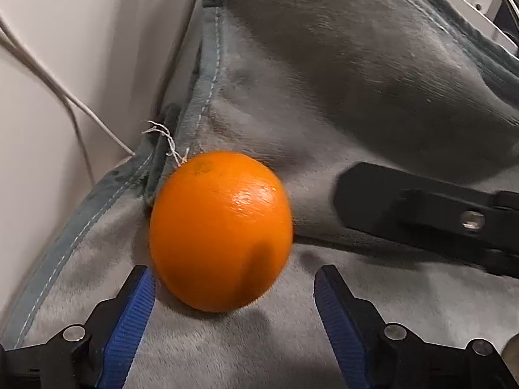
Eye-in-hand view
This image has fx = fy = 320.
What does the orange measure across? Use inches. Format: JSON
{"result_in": 2.4}

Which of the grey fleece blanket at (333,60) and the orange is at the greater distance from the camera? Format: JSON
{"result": "grey fleece blanket"}

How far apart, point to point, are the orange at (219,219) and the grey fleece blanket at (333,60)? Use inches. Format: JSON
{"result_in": 4.4}

